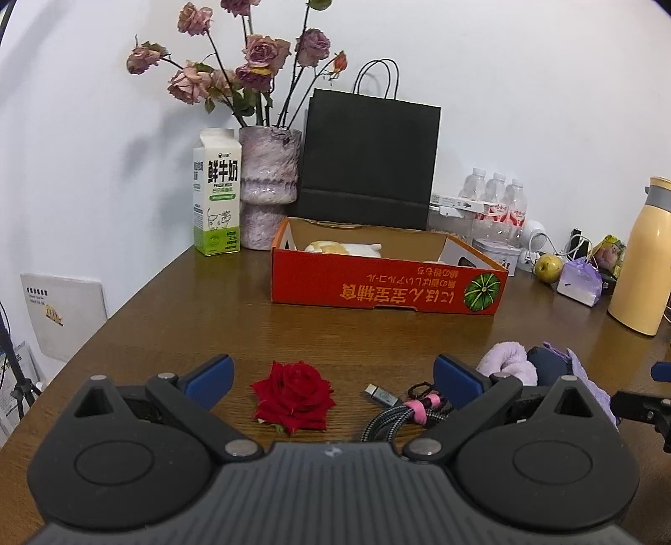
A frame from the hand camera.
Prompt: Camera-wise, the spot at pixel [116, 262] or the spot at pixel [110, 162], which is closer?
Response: The spot at pixel [110, 162].

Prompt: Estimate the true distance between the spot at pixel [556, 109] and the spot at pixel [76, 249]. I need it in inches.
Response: About 55.6 inches.

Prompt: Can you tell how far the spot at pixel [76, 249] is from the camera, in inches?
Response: About 26.1 inches.

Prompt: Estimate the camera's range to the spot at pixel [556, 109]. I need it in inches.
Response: About 24.1 inches.

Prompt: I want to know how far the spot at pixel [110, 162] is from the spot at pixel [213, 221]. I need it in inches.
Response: About 16.0 inches.

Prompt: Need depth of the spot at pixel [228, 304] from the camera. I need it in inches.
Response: About 14.6 inches.

